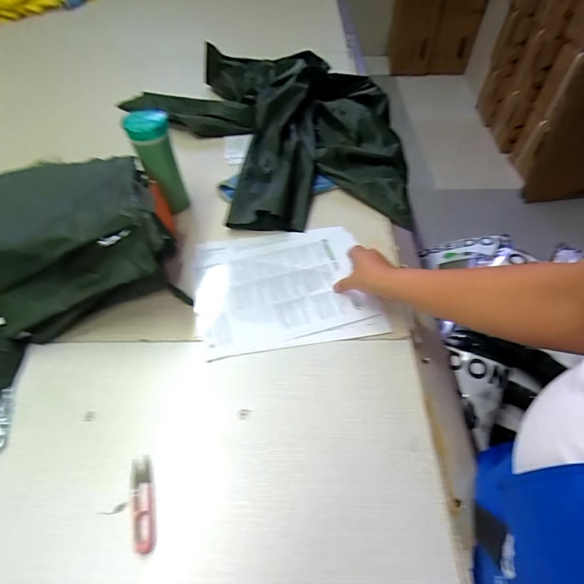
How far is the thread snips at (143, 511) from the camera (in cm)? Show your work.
Endpoints: (140, 459), (145, 555)
Real size: about 11.4 cm
Size in pixels = sqrt((145 - 140)^2 + (555 - 459)^2) = 96 px
Focal length: about 360 px
Distance from the camera = focal length * real size / size in pixels = 360 * 11.4 / 96 = 42.8 cm
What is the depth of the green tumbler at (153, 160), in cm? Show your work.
Endpoints: (137, 111), (188, 207)
Real size: about 20.9 cm
Size in pixels = sqrt((188 - 137)^2 + (207 - 111)^2) = 109 px
Distance from the camera = focal length * real size / size in pixels = 360 * 20.9 / 109 = 69.0 cm
